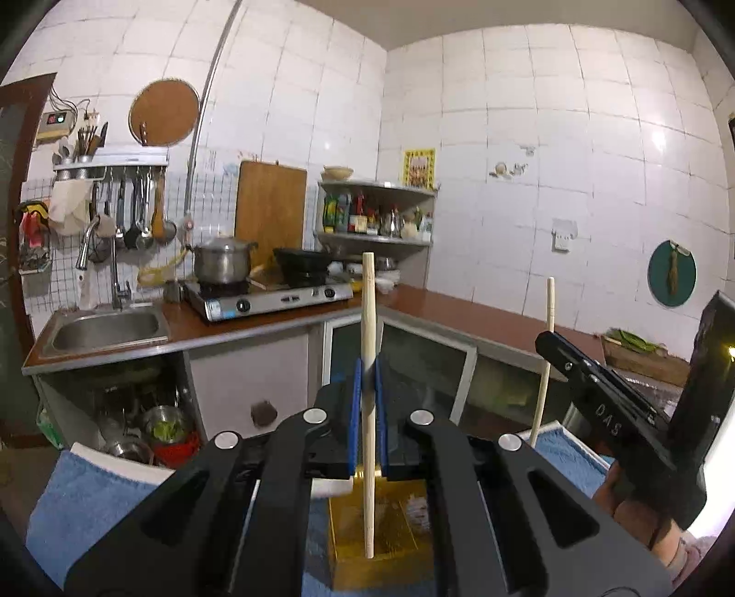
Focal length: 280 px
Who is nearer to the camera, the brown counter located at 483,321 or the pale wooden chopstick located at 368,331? the pale wooden chopstick
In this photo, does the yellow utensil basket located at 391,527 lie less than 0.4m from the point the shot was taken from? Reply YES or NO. YES
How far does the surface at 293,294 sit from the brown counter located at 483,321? about 0.851m
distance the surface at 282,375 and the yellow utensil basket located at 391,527 about 0.989m
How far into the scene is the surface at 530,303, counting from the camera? about 1.386m
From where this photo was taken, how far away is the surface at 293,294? about 1.105m
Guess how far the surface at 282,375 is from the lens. about 1.135m
